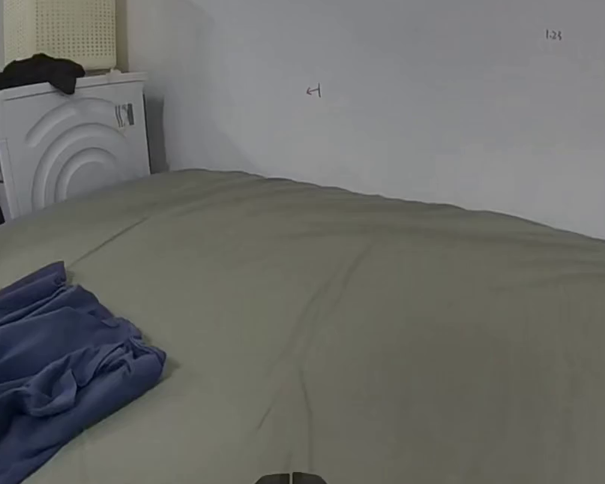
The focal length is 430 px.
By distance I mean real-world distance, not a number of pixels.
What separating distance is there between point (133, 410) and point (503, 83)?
41.41 inches

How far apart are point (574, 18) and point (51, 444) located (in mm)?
1241

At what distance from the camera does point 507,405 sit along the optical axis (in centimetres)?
35.1

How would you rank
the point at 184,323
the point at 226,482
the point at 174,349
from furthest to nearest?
the point at 184,323, the point at 174,349, the point at 226,482

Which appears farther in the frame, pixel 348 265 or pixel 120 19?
pixel 120 19

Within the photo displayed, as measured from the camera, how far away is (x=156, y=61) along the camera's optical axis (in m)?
1.478

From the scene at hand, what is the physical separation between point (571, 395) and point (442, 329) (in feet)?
0.555

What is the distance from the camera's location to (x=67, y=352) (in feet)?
1.312

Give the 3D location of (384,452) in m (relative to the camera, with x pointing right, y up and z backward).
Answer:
(0.067, -0.166, -0.307)

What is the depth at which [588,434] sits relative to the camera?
30.6 centimetres

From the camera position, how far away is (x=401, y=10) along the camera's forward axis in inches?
40.21

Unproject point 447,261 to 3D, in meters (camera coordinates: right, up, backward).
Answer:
(0.235, -0.028, -0.666)

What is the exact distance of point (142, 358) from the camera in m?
0.381

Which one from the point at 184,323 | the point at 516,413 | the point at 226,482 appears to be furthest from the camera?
the point at 184,323

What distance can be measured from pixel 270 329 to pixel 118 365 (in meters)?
0.177

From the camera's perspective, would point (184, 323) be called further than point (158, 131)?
No

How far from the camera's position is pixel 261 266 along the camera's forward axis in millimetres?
643

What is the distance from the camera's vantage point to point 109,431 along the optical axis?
32.0 centimetres

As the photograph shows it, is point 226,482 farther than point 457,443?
No

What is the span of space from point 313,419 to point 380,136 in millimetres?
954

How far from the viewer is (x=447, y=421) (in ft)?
1.106

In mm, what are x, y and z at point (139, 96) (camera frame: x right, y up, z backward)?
(-555, 515, -1359)

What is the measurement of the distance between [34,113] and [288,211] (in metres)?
0.788
